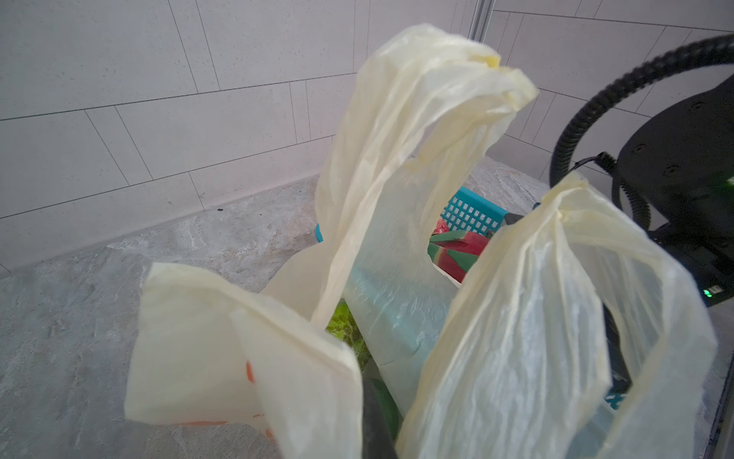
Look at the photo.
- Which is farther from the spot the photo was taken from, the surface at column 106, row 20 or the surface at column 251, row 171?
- the surface at column 251, row 171
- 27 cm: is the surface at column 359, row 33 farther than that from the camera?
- yes
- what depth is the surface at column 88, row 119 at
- about 37.7 cm
